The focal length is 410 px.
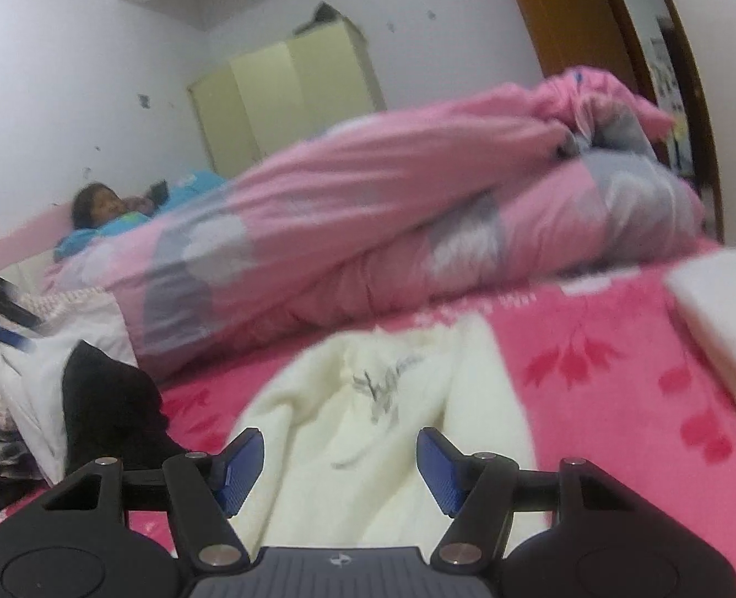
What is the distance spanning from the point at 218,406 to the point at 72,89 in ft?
5.889

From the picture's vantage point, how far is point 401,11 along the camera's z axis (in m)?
2.179

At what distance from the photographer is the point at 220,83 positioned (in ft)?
6.980

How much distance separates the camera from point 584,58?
6.162ft

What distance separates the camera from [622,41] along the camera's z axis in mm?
1828

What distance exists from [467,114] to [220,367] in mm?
641

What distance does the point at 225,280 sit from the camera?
2.133 ft

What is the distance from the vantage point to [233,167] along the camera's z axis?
7.615 ft

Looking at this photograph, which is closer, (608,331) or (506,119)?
(608,331)

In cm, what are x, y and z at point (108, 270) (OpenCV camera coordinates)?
(-50.3, -6.8, 68.7)

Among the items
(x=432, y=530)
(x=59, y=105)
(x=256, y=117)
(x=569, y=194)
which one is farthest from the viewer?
(x=256, y=117)

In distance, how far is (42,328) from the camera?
1.686 feet

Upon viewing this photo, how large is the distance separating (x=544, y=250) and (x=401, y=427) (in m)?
0.457

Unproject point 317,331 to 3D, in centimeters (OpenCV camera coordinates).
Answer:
(-9.3, 6.0, 75.9)

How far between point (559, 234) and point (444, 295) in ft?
0.755

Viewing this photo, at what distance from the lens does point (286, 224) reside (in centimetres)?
63.0

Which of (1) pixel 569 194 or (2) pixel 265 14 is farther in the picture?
(2) pixel 265 14

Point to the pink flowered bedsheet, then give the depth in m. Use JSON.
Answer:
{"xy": [593, 357], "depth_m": 0.438}
